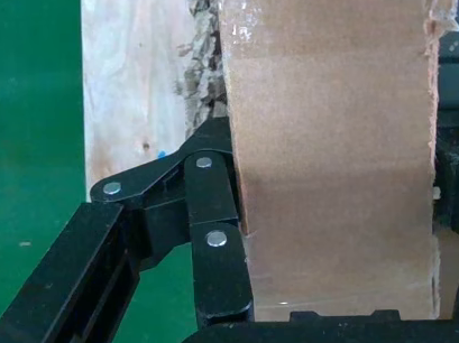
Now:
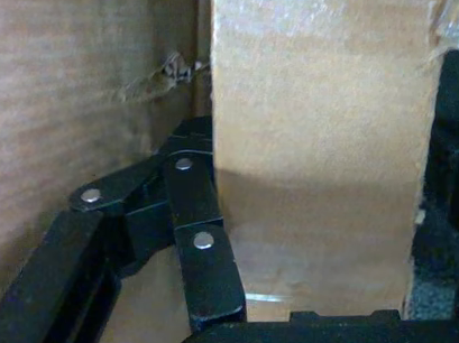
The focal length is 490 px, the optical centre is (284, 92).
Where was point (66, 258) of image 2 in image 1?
on the gripper
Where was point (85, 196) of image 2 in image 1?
on the gripper
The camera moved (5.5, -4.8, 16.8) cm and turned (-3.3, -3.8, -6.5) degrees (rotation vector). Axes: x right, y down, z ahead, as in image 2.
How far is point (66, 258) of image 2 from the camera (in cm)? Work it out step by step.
Match in image 1: it moves with the camera, so can't triangulate
Depth by eye ≈ 9.3 cm
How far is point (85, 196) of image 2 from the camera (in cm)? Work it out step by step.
Match in image 1: it moves with the camera, so can't triangulate
Depth by eye ≈ 11.2 cm
